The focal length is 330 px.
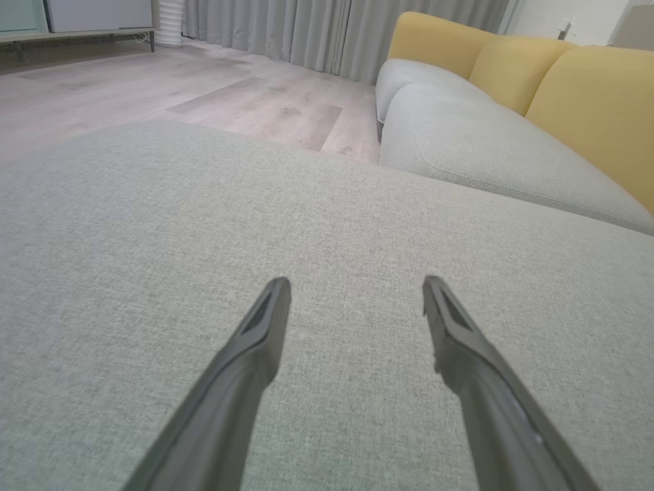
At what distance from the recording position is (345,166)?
0.405 m

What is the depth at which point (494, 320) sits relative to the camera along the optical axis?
0.212 metres

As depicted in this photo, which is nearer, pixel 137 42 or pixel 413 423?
pixel 413 423

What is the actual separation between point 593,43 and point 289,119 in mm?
1587

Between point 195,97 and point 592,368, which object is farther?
point 195,97

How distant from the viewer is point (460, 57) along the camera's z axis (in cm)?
243.1

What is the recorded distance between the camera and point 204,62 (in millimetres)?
2621

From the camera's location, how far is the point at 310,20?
3.232m

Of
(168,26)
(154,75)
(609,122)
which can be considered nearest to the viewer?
(609,122)

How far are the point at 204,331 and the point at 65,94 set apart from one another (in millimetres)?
1833

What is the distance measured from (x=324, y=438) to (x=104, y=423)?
9.4 centimetres

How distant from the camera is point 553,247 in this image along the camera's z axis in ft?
1.005

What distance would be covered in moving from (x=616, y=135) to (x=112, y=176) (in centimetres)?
118.3

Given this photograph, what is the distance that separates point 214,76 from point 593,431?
2597 mm

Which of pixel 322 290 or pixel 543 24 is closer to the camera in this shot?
pixel 322 290

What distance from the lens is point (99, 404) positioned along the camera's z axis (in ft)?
0.481

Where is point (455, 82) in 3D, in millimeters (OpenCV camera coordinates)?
(659, -840, 1684)

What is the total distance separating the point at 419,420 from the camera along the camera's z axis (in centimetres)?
15.7

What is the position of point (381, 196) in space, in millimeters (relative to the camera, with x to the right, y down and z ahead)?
(56, -50, 338)

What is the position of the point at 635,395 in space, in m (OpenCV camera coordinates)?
(0.190, 0.093, 0.180)

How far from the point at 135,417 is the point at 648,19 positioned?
2.021 meters

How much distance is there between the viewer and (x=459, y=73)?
8.120ft

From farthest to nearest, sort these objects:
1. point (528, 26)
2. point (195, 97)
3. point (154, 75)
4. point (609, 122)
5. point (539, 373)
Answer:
point (528, 26) → point (154, 75) → point (195, 97) → point (609, 122) → point (539, 373)
